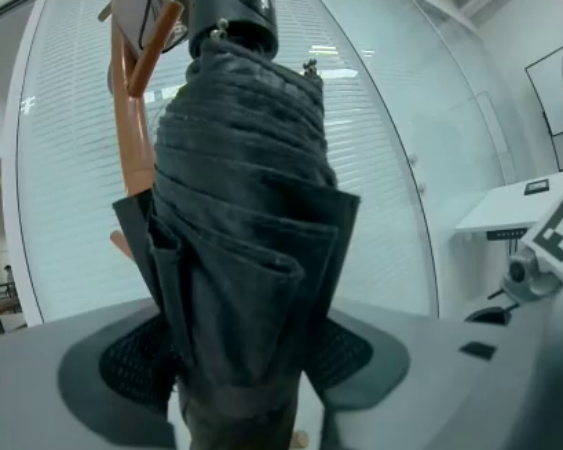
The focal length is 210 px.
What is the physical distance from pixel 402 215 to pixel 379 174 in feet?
0.463

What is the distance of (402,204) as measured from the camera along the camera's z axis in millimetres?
601

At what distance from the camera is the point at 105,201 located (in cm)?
33.1

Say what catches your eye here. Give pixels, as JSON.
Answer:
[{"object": "umbrella", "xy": [240, 237]}]

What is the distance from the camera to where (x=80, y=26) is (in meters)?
0.256

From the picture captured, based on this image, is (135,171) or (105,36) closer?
(135,171)

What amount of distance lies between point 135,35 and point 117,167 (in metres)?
0.329

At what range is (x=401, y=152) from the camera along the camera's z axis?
613 mm

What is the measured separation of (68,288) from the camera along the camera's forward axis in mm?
293

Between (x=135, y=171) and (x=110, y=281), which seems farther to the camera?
(x=110, y=281)

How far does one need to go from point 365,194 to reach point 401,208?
5.50 inches

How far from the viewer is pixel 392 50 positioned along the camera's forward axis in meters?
0.661

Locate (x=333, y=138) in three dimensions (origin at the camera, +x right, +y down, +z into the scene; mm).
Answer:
(146, -225, 528)

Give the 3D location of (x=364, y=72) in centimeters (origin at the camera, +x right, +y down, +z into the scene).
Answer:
(30.4, -49.2, 58.5)

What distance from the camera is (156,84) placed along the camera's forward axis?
36.8 centimetres

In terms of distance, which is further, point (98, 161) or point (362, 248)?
point (362, 248)

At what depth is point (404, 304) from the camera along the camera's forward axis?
1.982ft

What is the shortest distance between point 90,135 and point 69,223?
0.683 ft
